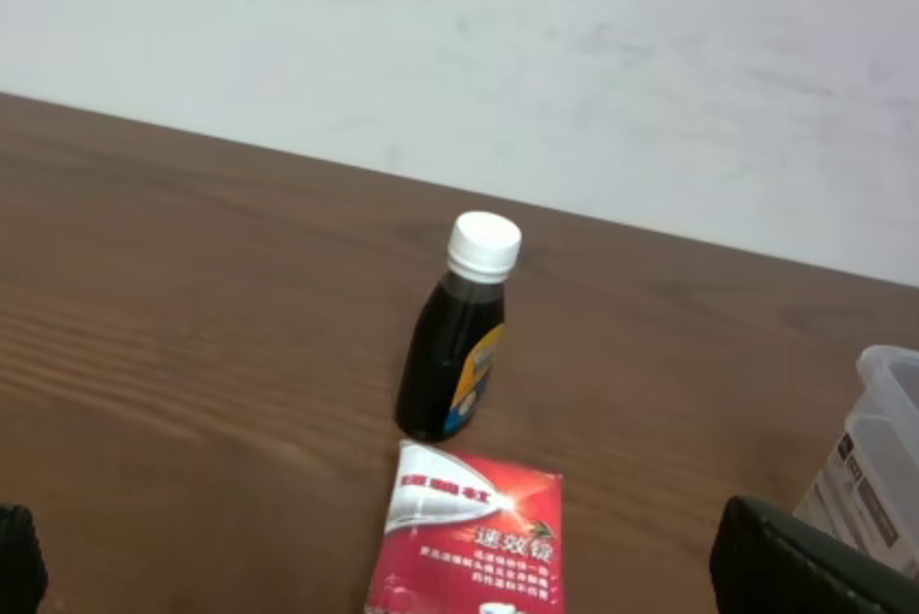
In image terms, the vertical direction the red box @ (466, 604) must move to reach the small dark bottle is up.
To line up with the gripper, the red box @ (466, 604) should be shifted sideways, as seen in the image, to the left.
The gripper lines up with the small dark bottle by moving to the right.
